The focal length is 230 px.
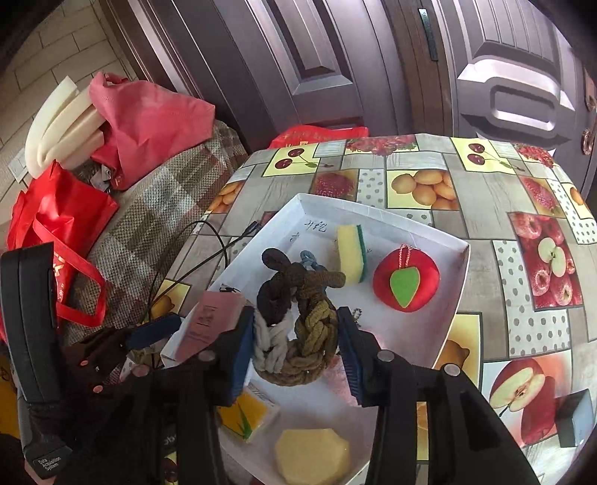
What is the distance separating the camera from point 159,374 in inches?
2.50

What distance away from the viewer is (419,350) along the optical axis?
185 millimetres

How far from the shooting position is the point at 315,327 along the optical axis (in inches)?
4.26

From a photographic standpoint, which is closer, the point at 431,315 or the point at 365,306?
the point at 431,315

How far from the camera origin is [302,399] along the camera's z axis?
198 mm

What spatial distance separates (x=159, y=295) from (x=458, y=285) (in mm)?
419

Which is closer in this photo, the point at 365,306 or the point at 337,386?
the point at 337,386

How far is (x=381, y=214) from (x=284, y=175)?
0.25 metres

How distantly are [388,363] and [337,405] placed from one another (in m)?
0.16

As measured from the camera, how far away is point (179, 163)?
0.47 meters

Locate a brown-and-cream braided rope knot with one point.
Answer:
(299, 325)

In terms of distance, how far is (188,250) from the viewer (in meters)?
0.41

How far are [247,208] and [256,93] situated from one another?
0.53m

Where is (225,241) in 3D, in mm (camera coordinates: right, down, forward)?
(-125, -19, 393)

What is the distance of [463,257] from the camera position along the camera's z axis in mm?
202

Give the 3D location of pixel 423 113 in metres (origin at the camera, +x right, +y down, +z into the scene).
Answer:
(0.329, -0.358, 0.448)

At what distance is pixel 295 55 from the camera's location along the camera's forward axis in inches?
20.56

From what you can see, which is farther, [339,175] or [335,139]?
[335,139]
